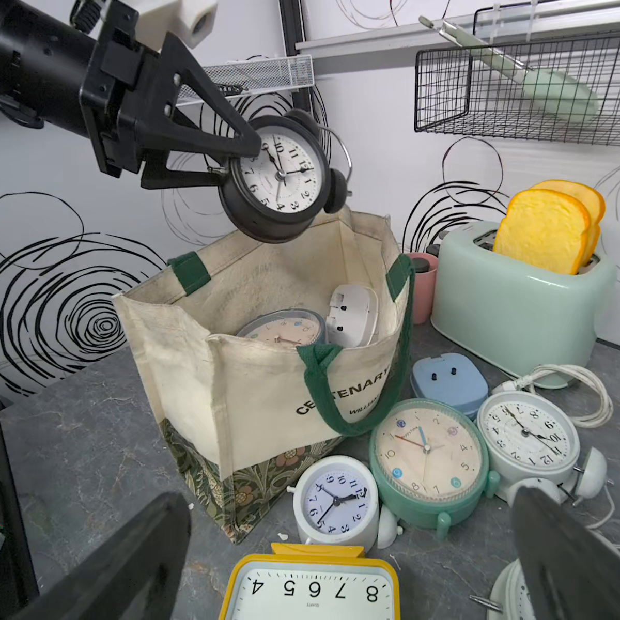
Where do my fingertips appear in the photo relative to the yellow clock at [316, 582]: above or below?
Above
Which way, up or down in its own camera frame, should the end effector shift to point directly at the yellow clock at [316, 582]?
down
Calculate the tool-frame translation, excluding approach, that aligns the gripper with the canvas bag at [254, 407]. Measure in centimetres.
left 8.5, down 11.9
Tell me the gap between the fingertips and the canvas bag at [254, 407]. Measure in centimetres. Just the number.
22.6
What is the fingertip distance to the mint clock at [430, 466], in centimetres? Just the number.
29.7
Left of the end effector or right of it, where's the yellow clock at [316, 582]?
left
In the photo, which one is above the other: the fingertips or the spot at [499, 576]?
The fingertips
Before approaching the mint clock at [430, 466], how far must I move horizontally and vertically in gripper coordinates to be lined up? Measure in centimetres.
right 8.2, down 21.0
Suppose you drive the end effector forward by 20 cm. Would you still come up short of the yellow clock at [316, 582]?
No
